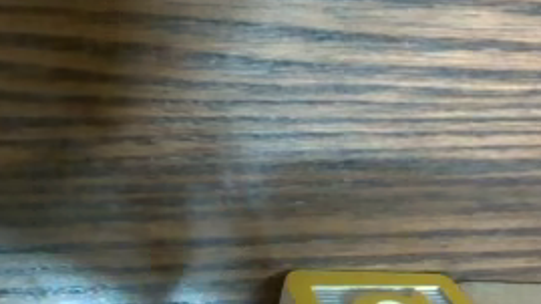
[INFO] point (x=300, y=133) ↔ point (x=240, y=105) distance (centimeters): 1.0
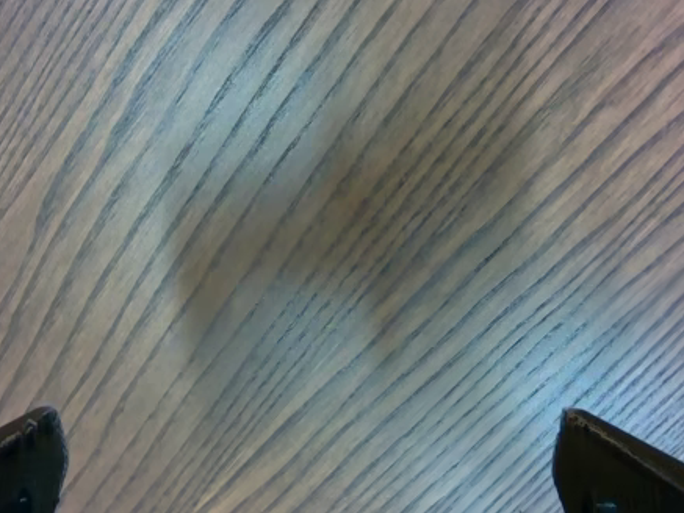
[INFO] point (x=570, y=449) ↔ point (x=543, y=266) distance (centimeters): 7.5
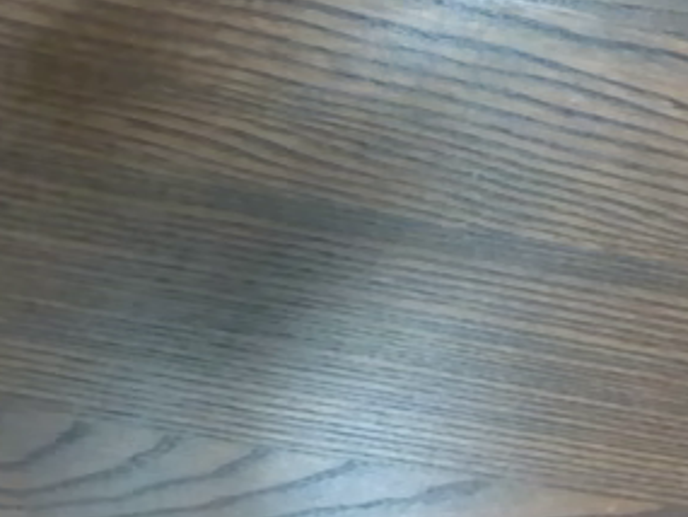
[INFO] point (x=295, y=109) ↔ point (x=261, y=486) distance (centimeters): 13.4
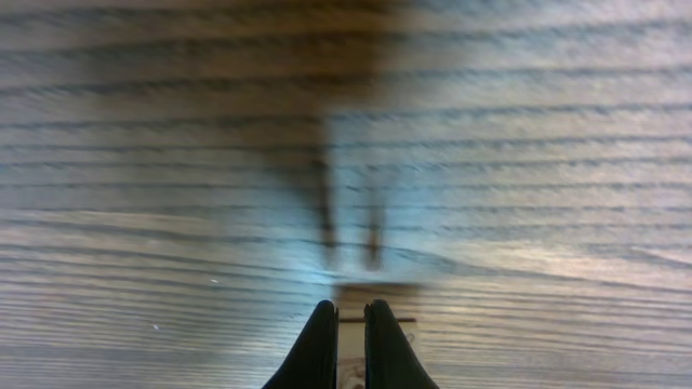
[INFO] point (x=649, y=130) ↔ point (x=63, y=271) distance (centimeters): 15.5
